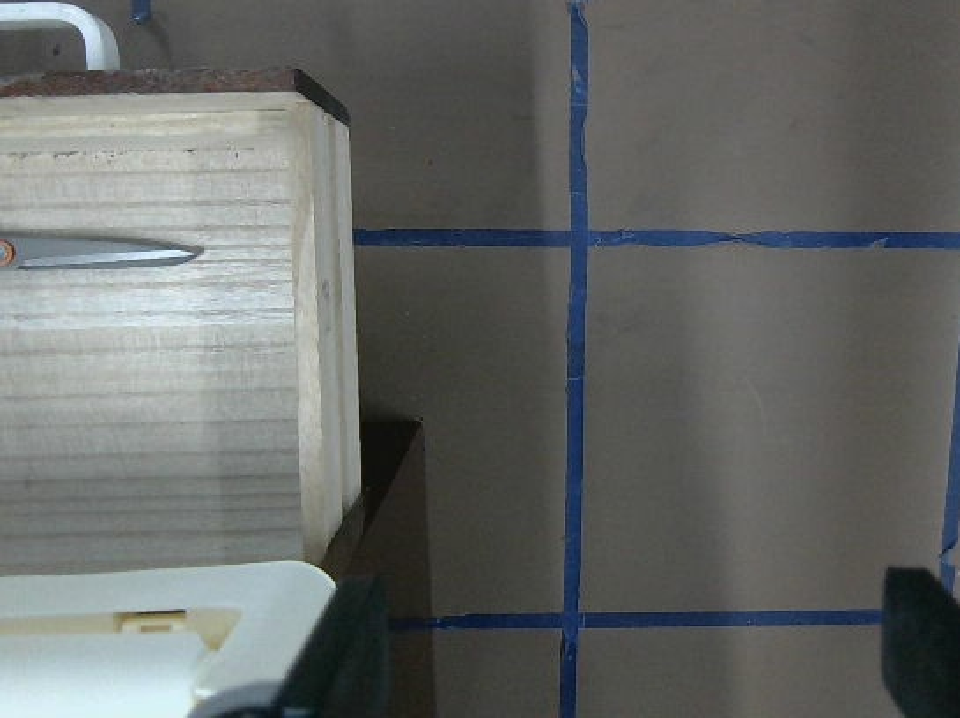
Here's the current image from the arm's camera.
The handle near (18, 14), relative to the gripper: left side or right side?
That's left.
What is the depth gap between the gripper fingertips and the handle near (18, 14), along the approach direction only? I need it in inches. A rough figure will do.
Estimated 7in.
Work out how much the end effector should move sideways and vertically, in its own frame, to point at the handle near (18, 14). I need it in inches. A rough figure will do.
It's 9in left and 6in up in the gripper's frame.
